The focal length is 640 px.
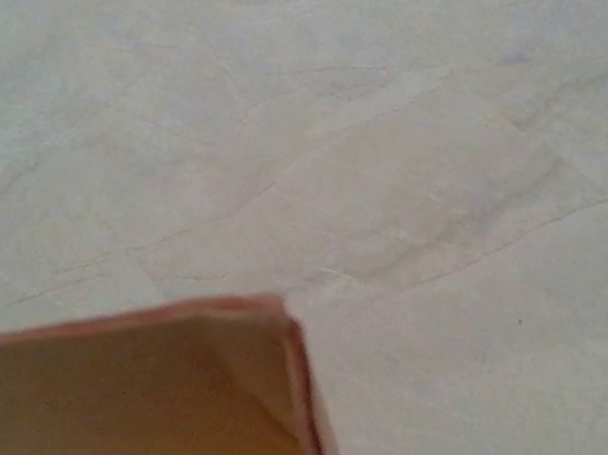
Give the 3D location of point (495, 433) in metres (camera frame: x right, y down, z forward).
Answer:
(0.062, 0.066, 0.196)

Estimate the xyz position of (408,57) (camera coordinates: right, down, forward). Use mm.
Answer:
(45, -73, 279)

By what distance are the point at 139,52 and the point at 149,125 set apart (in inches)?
1.73

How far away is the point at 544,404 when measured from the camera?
0.199 metres

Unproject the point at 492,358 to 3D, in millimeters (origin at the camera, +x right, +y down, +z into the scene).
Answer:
(64, 44, 209)

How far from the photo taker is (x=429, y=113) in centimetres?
26.3

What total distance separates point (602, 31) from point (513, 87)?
4.9cm

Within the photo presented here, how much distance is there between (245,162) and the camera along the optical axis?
0.863ft

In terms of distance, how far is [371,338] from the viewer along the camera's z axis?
21.8 centimetres

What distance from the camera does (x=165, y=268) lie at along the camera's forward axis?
9.58 inches

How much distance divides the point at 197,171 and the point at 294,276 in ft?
0.211

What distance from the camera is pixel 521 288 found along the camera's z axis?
22.0 cm

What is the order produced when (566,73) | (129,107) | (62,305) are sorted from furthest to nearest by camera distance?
(129,107), (566,73), (62,305)

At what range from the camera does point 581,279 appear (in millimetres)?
218

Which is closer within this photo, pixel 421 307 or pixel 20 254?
pixel 421 307

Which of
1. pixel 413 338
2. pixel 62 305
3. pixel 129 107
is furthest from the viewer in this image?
pixel 129 107

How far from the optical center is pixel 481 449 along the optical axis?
7.67 inches

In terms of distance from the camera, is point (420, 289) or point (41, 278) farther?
point (41, 278)

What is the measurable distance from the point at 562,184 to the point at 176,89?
16.7 centimetres

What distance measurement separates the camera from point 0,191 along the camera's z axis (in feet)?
0.896

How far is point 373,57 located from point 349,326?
0.410ft

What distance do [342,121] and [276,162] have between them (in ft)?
0.107

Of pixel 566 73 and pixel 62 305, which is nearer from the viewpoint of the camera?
pixel 62 305
